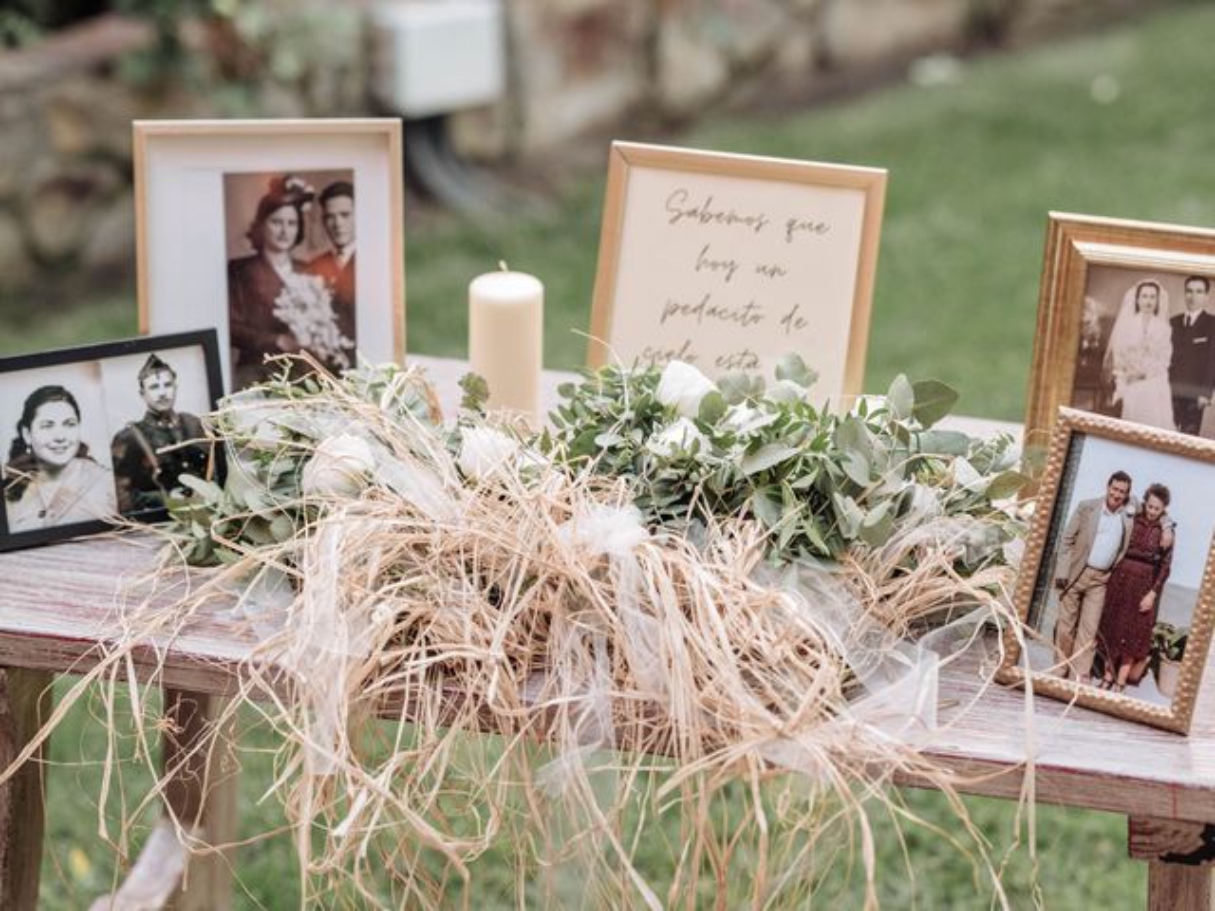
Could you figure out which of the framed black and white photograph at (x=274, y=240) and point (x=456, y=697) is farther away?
the framed black and white photograph at (x=274, y=240)
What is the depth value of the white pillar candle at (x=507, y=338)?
~196.7 centimeters
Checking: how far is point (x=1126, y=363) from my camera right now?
~185.9 centimeters
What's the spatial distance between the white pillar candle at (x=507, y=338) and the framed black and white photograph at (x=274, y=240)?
~20.3 centimeters
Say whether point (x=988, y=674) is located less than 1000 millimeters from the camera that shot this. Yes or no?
no
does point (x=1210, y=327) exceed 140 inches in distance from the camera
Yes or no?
no
